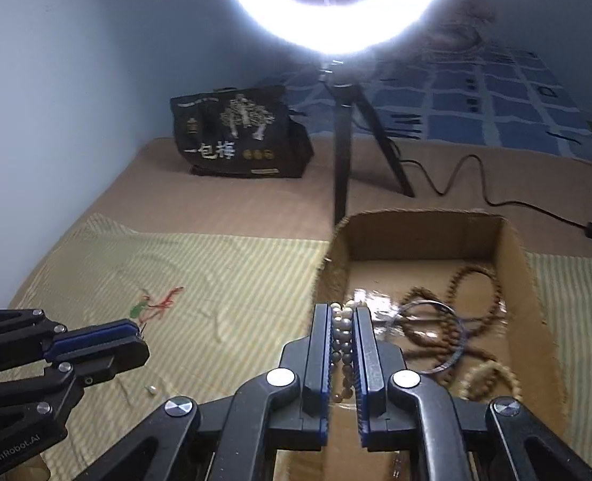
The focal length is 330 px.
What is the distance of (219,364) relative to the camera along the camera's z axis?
0.984ft

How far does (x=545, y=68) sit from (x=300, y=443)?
51.45 inches

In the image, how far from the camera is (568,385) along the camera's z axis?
0.189m

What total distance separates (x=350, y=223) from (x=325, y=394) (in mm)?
252

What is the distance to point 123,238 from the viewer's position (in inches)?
19.25

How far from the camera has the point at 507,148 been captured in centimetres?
47.4

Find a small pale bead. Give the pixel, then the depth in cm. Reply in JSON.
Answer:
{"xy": [151, 389], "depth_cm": 29.1}

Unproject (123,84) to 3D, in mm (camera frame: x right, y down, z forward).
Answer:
(-411, -349, 622)

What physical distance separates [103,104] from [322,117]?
19.63 inches

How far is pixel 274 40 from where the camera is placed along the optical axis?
1069 mm

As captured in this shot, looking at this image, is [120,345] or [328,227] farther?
[328,227]

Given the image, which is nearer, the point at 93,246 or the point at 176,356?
the point at 176,356

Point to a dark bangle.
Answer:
(432, 338)

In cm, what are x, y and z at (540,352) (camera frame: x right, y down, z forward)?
(17.8, 8.6, 18.4)

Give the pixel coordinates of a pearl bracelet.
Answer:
(345, 338)

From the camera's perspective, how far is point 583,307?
0.229 metres

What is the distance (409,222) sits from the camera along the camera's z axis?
307mm

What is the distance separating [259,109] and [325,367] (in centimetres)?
44.0

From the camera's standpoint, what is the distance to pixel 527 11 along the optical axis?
2.916 feet
